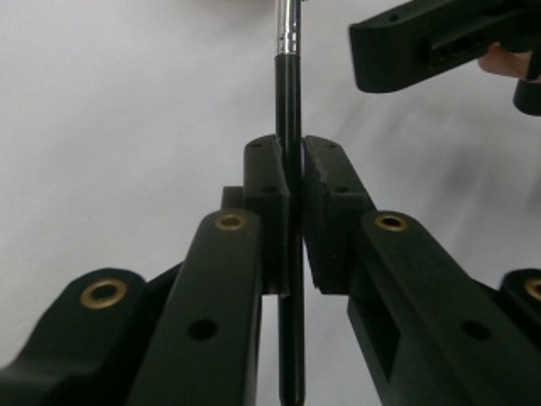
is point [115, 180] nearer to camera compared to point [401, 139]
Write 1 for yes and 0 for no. 1
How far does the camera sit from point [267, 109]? 23.7 cm
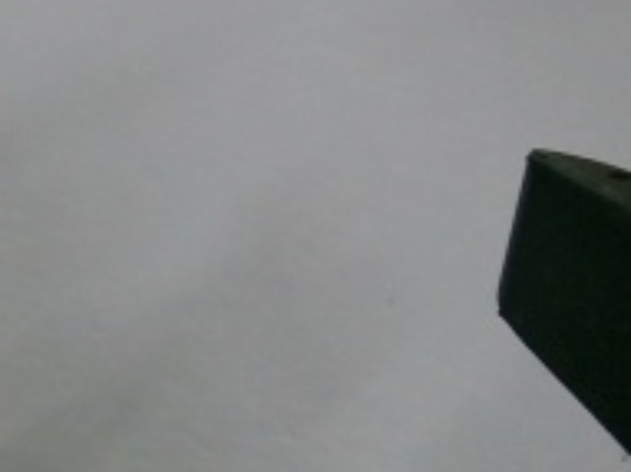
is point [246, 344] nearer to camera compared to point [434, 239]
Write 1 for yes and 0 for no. 1
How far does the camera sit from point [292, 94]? 20.1 cm
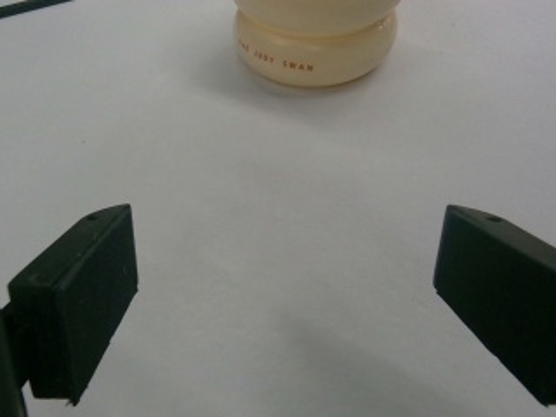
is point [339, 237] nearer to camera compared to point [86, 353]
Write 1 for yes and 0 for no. 0
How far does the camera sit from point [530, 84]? 23.4 cm
